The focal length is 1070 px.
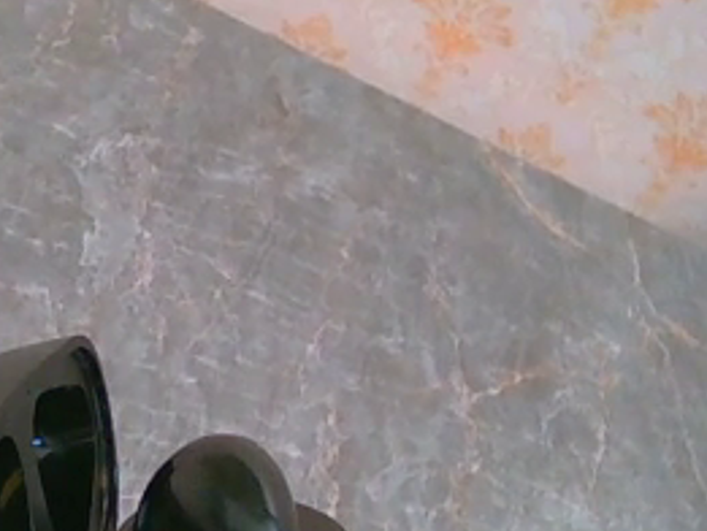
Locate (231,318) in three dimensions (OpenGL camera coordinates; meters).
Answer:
(-0.046, -0.020, -0.394)

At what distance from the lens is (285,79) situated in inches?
21.91

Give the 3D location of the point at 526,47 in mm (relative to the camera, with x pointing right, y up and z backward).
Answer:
(92, 119, -617)

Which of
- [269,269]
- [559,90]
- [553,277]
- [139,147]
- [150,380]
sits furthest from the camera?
[559,90]

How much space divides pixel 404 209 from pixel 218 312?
0.140 metres

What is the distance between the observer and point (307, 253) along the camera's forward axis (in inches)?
17.55

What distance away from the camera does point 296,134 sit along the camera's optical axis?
519 millimetres

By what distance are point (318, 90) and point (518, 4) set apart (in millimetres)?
126

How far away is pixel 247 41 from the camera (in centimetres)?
57.3

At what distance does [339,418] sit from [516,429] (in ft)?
0.248

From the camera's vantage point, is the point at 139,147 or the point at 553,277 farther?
the point at 553,277

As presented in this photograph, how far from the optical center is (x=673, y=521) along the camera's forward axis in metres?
0.408

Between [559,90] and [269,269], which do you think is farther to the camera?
[559,90]

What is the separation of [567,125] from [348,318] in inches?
10.20

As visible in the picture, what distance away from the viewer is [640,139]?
0.626 meters

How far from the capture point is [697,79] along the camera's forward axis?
1.980 feet

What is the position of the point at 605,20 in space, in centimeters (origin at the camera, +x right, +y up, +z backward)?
(13.0, 12.8, -60.0)

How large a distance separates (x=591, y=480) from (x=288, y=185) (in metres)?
0.179

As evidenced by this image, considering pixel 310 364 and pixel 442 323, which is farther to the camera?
pixel 442 323

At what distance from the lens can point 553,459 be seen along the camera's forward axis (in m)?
0.408

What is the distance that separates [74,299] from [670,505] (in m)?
0.234

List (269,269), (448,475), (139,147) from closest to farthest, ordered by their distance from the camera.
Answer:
(448,475), (269,269), (139,147)

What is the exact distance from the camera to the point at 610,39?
0.603 meters
